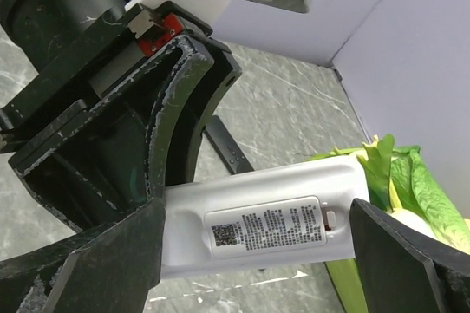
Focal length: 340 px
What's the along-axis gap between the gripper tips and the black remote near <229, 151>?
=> about 29.6 cm
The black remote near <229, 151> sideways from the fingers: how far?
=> left 5.9 cm
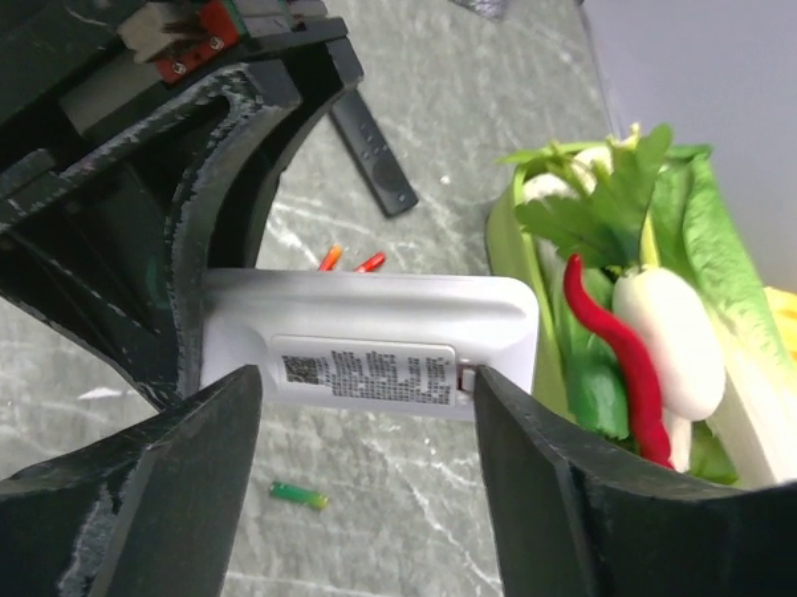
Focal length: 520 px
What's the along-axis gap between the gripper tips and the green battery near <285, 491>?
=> about 6.2 cm
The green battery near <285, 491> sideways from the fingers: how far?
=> left 6.5 cm
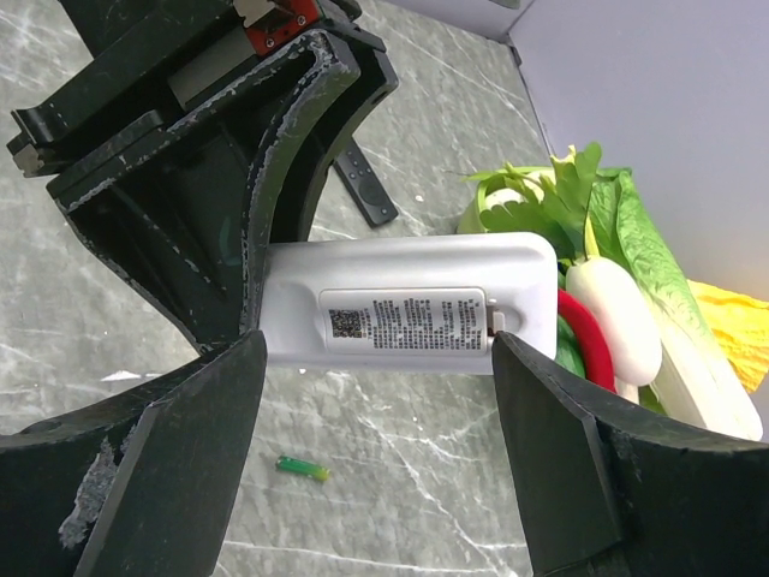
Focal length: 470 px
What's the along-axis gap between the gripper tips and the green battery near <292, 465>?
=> about 4.9 cm
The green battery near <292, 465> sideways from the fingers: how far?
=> left 7.5 cm
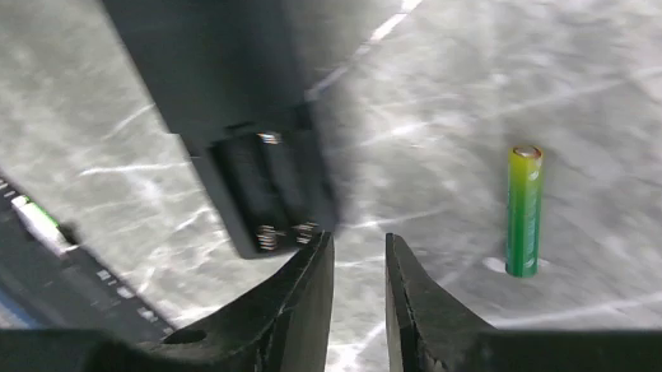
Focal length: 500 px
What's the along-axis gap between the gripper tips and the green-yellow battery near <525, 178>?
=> about 1.6 cm
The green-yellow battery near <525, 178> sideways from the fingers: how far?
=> right 5.0 cm
